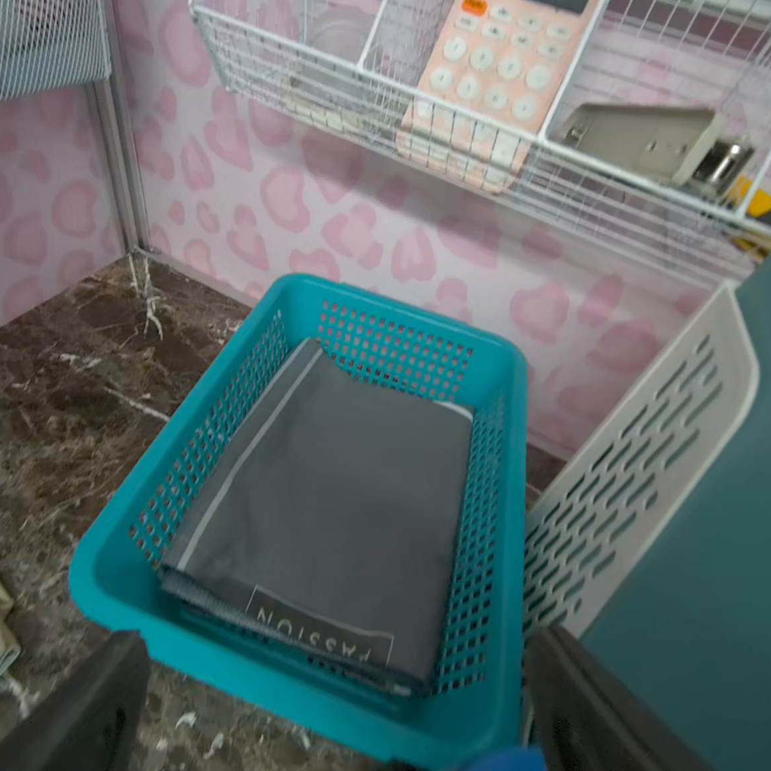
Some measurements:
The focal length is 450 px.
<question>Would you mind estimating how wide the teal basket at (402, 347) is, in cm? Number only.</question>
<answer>26.0</answer>
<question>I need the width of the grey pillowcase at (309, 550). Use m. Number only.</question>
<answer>0.205</answer>
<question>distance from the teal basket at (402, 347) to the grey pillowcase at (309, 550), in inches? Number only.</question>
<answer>9.0</answer>
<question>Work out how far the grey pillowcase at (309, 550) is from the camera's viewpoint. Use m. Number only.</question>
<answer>0.355</answer>
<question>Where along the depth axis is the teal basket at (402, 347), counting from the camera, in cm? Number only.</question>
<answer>48.4</answer>
